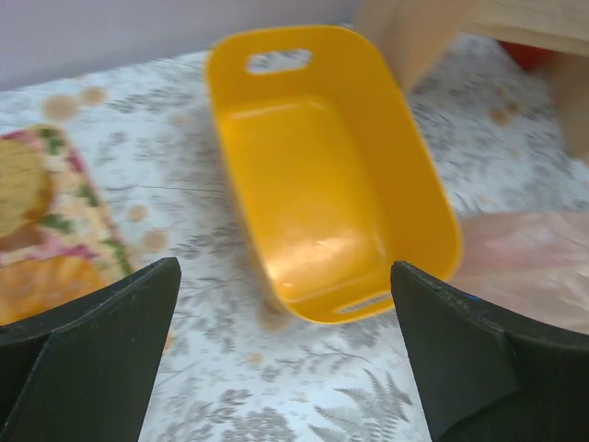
The range from the camera to the surface at (386, 243) is 46.6 cm.
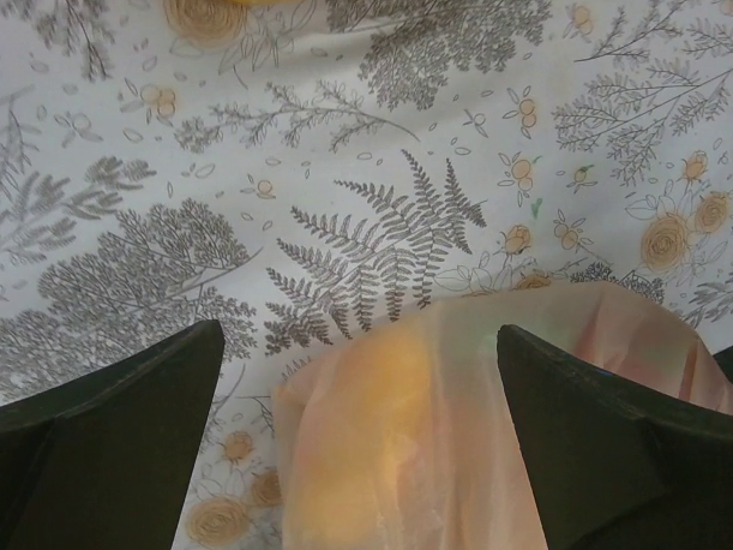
The range from the camera to the surface at (473, 476) is 23.1 cm.
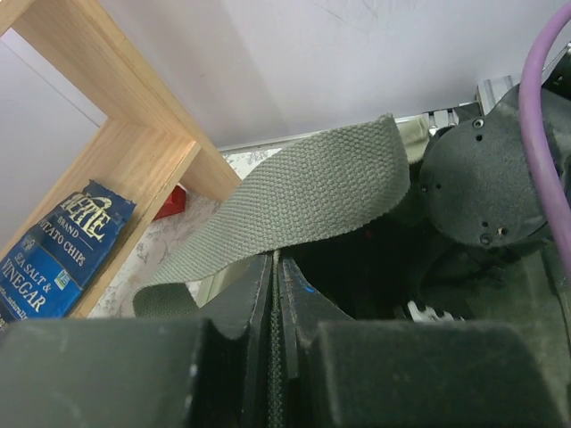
The range from the camera to the surface at (335, 155) is 12.9 cm.
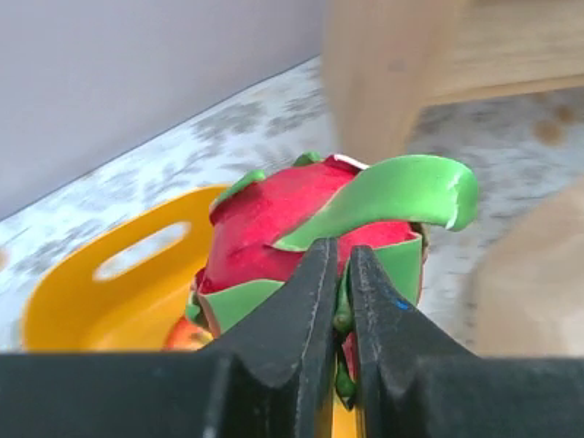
The range from the camera to the surface at (165, 335) is 53.0 cm.
